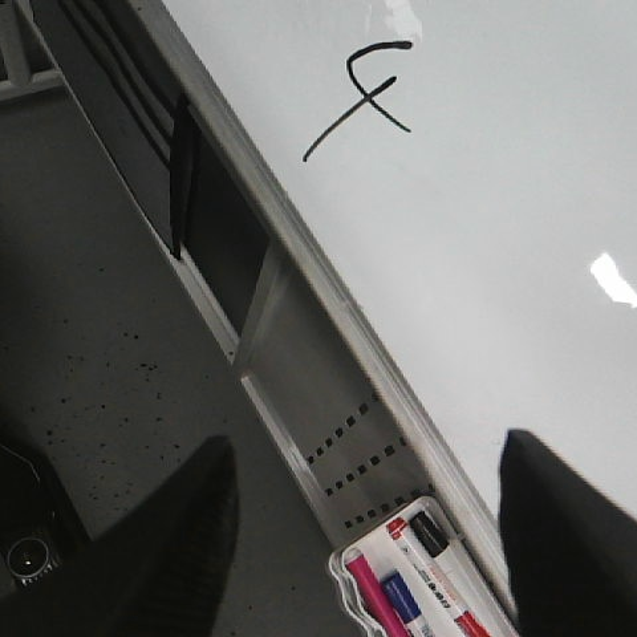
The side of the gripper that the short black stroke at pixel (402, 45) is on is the right.
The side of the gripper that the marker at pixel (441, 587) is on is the right.
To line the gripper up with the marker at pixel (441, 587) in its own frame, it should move 5.0 cm right and 28.7 cm down.
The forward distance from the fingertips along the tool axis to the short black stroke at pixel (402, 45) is 27.8 cm.
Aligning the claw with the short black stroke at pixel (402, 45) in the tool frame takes 1.7 cm right and 7.8 cm up.
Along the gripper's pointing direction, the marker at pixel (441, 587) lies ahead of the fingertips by 27.3 cm.
